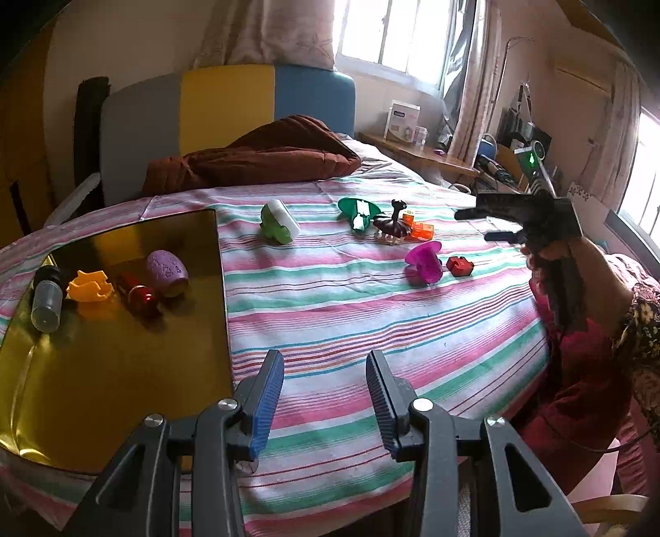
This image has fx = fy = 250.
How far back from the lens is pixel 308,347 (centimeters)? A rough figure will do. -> Roughly 21 centimeters.
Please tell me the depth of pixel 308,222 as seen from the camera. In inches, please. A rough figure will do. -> Roughly 15 inches.
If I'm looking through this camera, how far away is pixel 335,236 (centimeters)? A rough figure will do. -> Roughly 37 centimeters.
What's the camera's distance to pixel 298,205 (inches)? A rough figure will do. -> Roughly 17 inches.
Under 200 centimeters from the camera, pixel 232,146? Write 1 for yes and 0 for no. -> 1
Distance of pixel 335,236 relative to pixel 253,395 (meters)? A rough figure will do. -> Roughly 0.31 meters.
